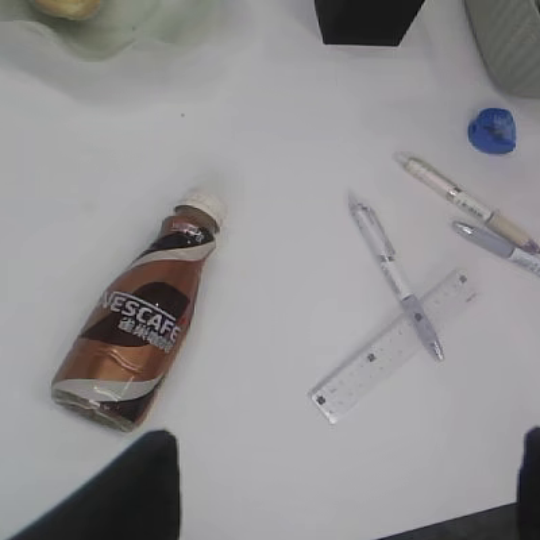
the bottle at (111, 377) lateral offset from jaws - 13.4 centimeters to the left.
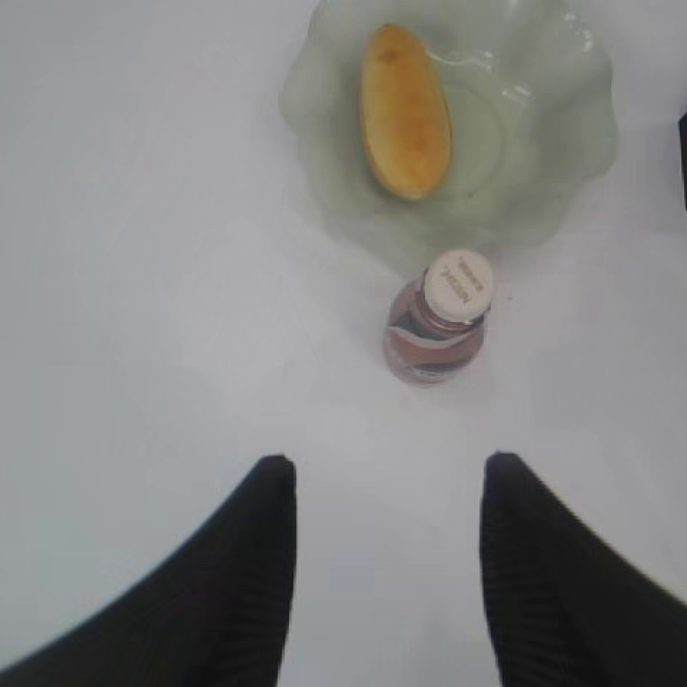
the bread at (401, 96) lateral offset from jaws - 1.1 centimeters to the right.
